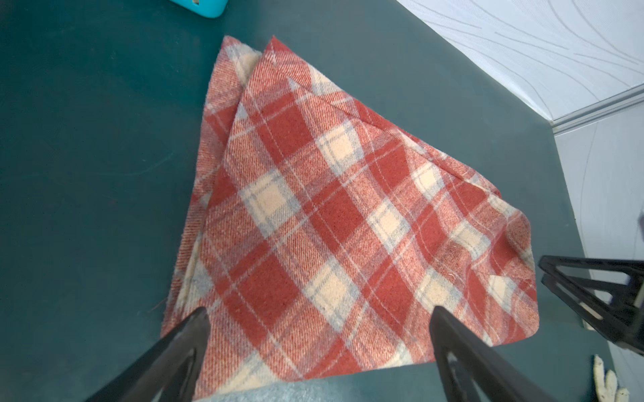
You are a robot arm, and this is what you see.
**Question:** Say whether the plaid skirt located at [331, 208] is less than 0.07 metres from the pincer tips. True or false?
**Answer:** false

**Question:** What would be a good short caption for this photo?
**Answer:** A red and white plaid garment lies on a dark green surface beneath a robot gripper.

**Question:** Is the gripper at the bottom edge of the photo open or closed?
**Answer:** The gripper is open, with its two fingers wide apart.

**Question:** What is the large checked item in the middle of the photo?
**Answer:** It is a piece of plaid fabric that looks like a skirt laid flat.

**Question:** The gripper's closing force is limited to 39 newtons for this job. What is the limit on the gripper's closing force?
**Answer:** The closing force is limited to 39 newtons.

